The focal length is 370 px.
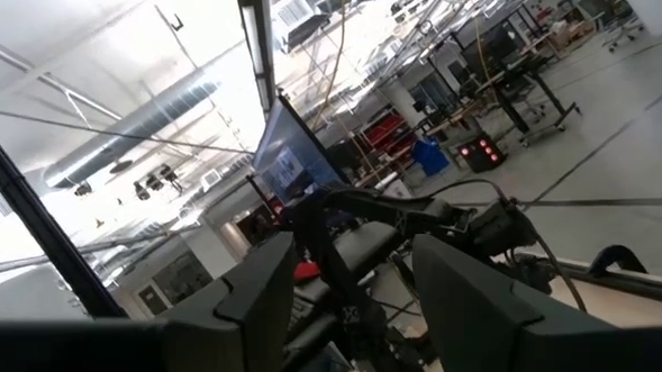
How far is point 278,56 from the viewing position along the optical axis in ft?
13.286

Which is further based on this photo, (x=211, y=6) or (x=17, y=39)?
(x=211, y=6)

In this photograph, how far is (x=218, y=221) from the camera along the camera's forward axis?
504.7 cm

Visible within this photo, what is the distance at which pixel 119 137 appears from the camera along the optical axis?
361.2 centimetres

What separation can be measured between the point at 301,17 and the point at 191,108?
60.10 inches

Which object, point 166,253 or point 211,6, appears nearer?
point 211,6

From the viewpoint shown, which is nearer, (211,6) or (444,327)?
(444,327)

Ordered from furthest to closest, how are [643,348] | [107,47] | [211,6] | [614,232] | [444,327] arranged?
[211,6]
[107,47]
[614,232]
[444,327]
[643,348]

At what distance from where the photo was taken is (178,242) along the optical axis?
4936 mm

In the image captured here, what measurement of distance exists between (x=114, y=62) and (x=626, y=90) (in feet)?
18.013

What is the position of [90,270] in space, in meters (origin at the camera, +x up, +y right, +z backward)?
(-0.160, -0.456, -0.674)

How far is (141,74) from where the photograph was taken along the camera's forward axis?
139.09 inches

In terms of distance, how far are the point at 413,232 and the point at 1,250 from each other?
4.419m

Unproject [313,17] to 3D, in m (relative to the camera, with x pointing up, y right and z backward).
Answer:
(1.804, -0.195, -3.895)

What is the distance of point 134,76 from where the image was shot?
3.509 metres

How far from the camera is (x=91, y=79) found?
3.182 meters

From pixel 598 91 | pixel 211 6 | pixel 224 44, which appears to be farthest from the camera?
pixel 598 91

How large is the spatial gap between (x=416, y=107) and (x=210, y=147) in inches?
116.42

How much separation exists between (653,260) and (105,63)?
410.8 centimetres

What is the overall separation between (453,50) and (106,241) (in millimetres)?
5407

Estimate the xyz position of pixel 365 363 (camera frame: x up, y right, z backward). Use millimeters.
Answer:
(-371, 72, -762)

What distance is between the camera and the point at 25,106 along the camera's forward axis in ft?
9.765

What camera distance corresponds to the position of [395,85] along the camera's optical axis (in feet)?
17.299
